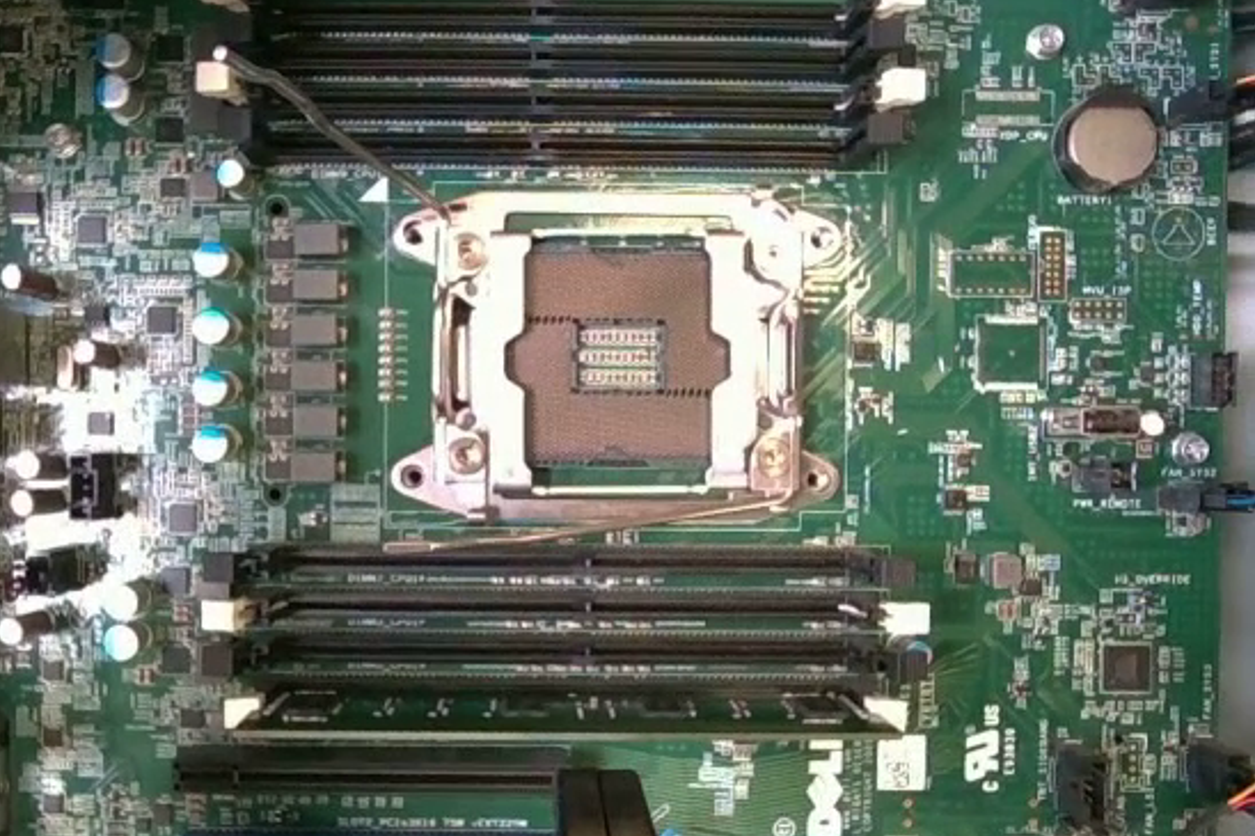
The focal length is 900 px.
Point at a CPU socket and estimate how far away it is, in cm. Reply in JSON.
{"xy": [619, 328], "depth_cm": 20.9}
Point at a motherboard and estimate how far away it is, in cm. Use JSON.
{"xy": [738, 443], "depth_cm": 20.5}
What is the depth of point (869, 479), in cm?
21.1
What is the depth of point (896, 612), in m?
0.196
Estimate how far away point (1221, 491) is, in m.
0.196
